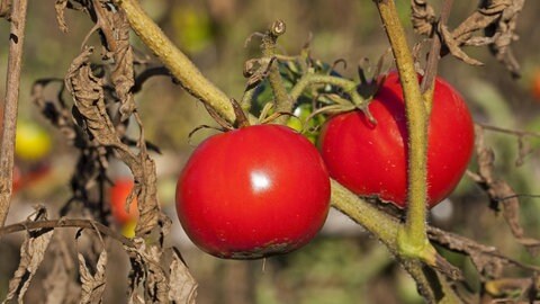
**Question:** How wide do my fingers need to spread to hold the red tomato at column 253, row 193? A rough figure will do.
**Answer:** The span of the red tomato at column 253, row 193 from edge to edge is 7 cm.

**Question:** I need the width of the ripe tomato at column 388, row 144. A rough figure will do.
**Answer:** The physical width of the ripe tomato at column 388, row 144 comes out to 7 cm.

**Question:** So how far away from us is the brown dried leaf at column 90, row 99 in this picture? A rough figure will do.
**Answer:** The camera sees the brown dried leaf at column 90, row 99 at a depth of 68 cm.

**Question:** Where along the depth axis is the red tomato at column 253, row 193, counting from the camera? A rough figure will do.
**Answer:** The distance between the lens and the red tomato at column 253, row 193 is 67 cm.

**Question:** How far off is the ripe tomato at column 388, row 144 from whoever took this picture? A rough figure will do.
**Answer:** The ripe tomato at column 388, row 144 has a depth from the camera of 71 cm.

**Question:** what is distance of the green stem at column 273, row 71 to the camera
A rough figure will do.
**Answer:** In this image, the depth of the green stem at column 273, row 71 is roughly 70 cm.

